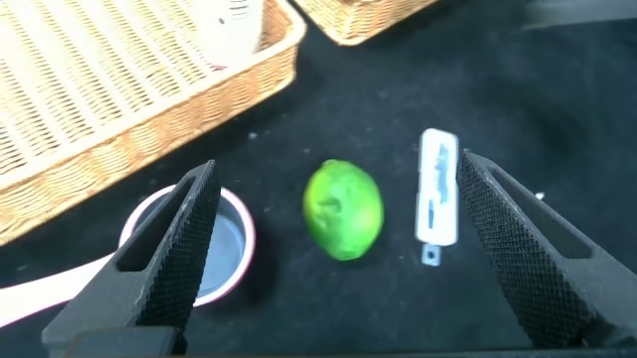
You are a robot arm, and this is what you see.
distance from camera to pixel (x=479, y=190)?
approximately 10.6 cm

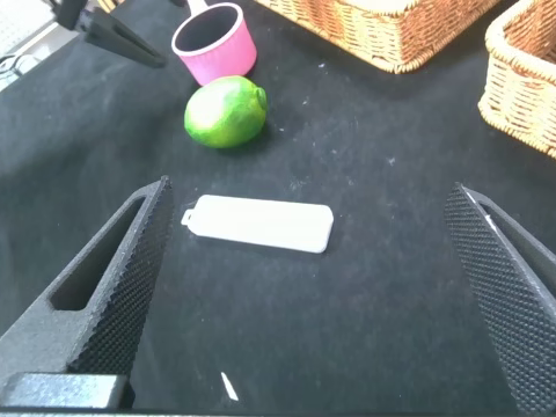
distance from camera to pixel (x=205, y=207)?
approximately 34.1 cm

